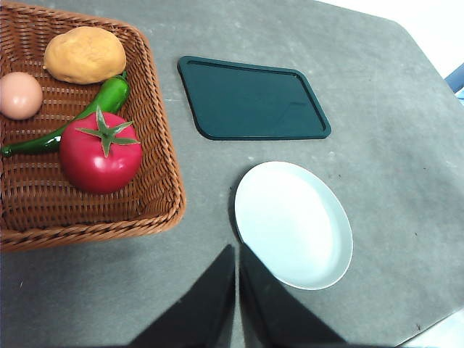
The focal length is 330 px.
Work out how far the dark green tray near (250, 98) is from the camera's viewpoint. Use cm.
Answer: The range from the camera to the dark green tray near (250, 98) is 57.1 cm.
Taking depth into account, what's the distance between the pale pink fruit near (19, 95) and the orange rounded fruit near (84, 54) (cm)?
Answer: Measured in 3D, the distance from the pale pink fruit near (19, 95) to the orange rounded fruit near (84, 54) is 8.3 cm.
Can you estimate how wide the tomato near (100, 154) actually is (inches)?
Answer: A gripper closing on the tomato near (100, 154) needs an opening of about 3.1 in.
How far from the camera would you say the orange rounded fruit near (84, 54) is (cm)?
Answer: The distance from the camera to the orange rounded fruit near (84, 54) is 37.8 cm.
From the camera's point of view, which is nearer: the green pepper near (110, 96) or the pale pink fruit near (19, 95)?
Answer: Of the green pepper near (110, 96) and the pale pink fruit near (19, 95), nearest the camera position is the pale pink fruit.
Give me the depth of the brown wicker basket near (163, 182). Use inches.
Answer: The range from the camera to the brown wicker basket near (163, 182) is 14.1 in.
